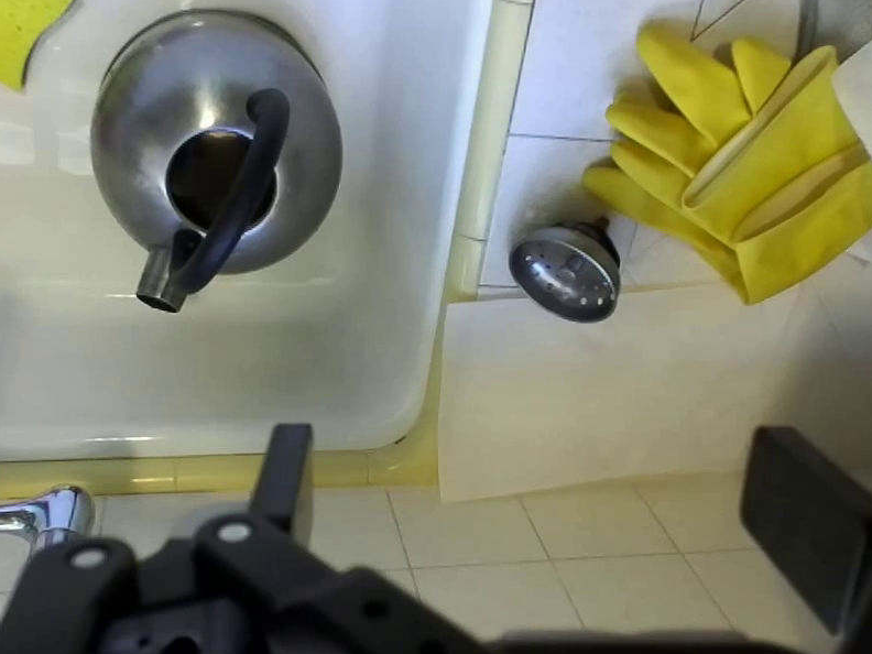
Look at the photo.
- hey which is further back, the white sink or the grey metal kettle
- The white sink
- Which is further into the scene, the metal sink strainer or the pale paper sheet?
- The pale paper sheet
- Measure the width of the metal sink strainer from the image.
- 76 millimetres
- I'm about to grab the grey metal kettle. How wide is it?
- 182 millimetres
